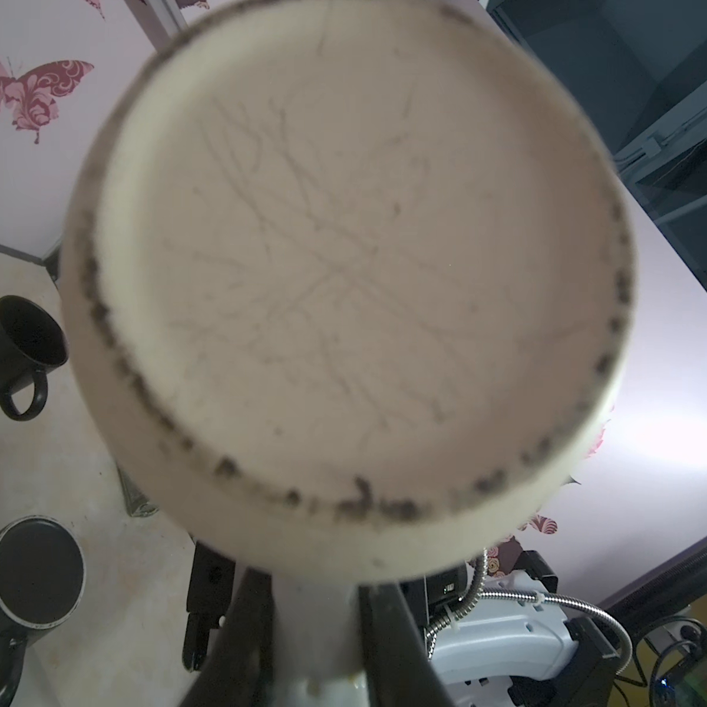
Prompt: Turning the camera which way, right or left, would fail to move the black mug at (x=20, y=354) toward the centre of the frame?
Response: right

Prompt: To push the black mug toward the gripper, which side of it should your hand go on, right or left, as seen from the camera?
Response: left

